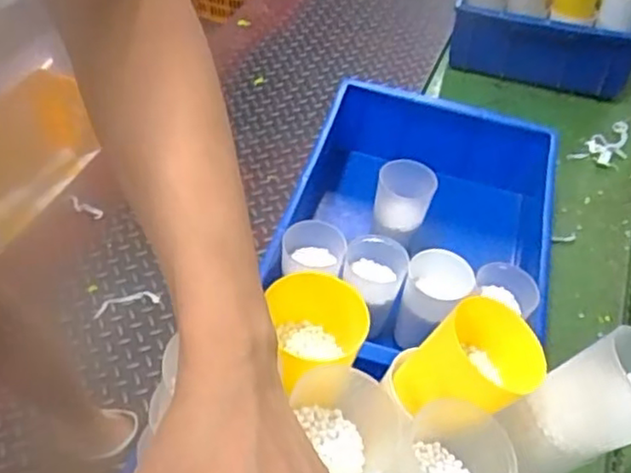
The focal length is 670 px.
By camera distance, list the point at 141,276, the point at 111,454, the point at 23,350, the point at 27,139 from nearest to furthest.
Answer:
the point at 111,454 → the point at 23,350 → the point at 141,276 → the point at 27,139

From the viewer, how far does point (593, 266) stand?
80.7cm

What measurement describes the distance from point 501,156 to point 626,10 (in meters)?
0.346

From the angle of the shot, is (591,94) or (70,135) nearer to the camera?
(591,94)

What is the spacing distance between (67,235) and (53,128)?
83.7 centimetres

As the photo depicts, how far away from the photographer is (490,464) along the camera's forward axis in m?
0.361

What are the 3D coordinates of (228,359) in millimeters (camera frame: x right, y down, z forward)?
(-39, 55, 291)

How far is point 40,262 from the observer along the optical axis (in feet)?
4.356

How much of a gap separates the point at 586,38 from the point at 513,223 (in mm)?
411

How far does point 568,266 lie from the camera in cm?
81.7

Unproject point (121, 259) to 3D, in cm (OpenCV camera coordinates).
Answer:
(-39.6, 4.9, 135.3)

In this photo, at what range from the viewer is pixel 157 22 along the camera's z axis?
1.146 feet

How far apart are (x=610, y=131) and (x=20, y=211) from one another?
1.633 meters

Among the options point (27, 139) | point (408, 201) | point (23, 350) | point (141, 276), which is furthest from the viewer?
point (27, 139)

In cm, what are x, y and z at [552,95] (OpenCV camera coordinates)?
(36.3, -21.3, 106.3)

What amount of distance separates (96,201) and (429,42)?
1174 mm

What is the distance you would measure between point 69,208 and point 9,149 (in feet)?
2.430

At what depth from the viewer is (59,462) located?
0.994 meters

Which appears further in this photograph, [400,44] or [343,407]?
[400,44]

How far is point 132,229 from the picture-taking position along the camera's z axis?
4.615ft

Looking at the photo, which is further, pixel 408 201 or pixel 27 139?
pixel 27 139

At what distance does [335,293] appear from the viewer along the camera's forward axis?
1.318ft

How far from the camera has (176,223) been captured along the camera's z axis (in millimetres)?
316
